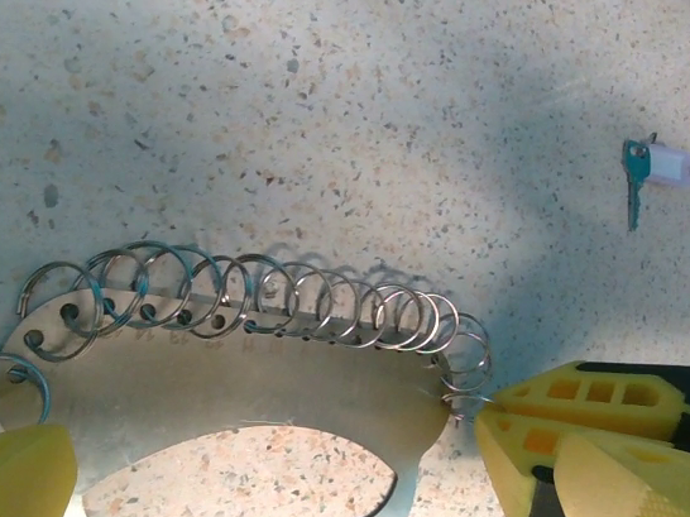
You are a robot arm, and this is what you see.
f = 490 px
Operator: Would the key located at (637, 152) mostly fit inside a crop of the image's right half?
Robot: Yes
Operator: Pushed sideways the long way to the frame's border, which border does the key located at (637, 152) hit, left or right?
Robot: Left
